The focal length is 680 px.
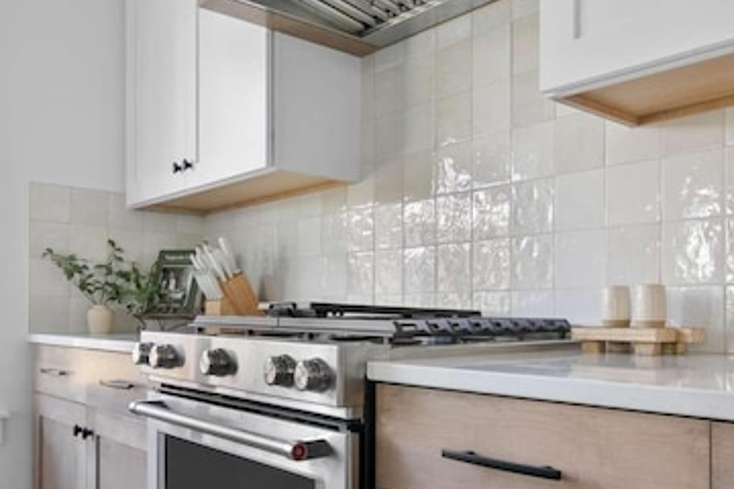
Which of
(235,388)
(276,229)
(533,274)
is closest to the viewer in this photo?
(235,388)

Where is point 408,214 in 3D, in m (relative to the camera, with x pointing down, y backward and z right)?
(-0.09, -2.09, 0.13)

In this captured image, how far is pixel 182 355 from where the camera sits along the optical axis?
1620 mm

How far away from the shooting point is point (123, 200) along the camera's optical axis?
118 inches

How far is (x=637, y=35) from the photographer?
1173 millimetres

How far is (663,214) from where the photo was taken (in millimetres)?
1462

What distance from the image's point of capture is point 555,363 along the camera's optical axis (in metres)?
1.15

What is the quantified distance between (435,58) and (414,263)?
24.0 inches

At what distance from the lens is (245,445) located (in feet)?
4.35

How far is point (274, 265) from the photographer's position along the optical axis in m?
2.63

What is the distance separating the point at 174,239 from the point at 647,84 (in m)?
2.29

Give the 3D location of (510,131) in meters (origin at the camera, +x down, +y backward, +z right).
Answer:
(-0.30, -1.81, 0.39)

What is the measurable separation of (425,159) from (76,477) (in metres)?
1.51

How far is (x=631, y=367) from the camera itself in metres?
1.09

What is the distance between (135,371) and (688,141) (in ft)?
5.08

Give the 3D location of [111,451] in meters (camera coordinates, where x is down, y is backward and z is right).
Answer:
(0.61, -2.00, -0.74)

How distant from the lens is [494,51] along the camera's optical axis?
6.14 ft

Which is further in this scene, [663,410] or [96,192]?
[96,192]

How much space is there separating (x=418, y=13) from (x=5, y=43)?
170 cm

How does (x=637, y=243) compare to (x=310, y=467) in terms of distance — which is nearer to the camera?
(x=310, y=467)

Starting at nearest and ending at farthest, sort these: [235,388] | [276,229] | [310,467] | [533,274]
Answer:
[310,467], [235,388], [533,274], [276,229]

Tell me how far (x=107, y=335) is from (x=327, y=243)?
102 cm

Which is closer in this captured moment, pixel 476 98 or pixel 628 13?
pixel 628 13
